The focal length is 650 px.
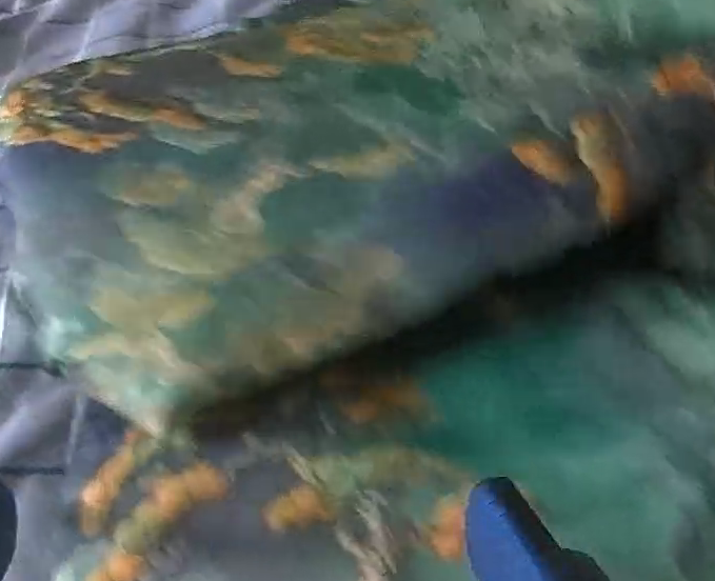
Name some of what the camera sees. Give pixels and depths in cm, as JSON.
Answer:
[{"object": "large green garment", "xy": [612, 457], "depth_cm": 18.0}]

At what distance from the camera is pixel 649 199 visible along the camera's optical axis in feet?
0.74

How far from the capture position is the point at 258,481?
0.578ft

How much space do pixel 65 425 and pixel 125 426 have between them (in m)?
0.03

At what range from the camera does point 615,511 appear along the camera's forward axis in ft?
0.55

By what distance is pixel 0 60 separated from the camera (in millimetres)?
397

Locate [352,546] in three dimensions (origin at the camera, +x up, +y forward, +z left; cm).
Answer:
(-6.7, 16.3, 0.0)

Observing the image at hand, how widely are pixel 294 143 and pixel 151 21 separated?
0.908 feet

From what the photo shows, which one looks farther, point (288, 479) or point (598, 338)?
point (598, 338)

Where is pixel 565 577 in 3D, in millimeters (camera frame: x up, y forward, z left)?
(-40, 83, -31)

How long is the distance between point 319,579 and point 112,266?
0.378ft

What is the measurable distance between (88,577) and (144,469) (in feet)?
0.12

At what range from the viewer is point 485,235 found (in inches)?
8.30

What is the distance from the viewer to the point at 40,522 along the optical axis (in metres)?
0.18

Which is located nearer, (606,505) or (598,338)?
(606,505)

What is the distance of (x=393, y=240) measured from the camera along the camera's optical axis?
20.4cm

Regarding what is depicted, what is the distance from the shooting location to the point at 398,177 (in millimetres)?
210

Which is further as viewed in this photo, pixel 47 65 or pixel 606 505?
pixel 47 65
